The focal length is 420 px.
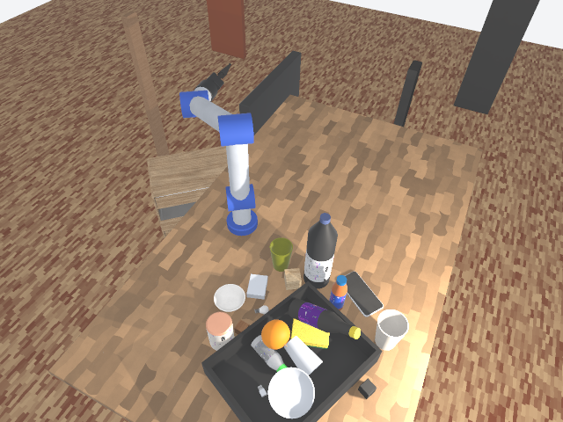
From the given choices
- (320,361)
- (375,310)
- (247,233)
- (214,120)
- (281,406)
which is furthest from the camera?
(247,233)

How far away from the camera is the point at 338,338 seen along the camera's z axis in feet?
4.131

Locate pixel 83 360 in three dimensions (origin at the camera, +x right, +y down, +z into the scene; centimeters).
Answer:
(-57.2, 43.3, 120.2)

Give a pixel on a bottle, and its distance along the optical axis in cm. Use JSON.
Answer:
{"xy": [321, 318], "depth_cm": 116.2}

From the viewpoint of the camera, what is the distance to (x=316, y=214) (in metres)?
1.599

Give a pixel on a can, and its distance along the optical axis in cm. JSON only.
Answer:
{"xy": [219, 330], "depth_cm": 115.6}

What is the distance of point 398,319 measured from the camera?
1215 millimetres

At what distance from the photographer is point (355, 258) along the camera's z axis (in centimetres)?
146.4

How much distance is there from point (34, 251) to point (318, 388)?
2065 mm

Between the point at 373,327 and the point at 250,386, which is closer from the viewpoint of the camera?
the point at 250,386

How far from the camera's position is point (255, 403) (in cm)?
113.0

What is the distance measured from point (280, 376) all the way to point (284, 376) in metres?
0.013

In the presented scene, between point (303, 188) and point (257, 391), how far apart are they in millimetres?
818

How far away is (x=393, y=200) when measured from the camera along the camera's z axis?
5.439 feet

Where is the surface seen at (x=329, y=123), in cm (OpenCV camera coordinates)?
(23.0, -41.9, 199.6)

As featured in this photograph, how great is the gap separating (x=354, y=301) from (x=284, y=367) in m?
0.324

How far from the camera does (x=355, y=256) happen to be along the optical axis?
1471mm

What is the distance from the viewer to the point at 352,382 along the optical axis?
1131 millimetres

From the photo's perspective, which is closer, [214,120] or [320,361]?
[320,361]

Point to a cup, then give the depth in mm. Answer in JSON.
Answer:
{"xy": [391, 327], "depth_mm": 1253}
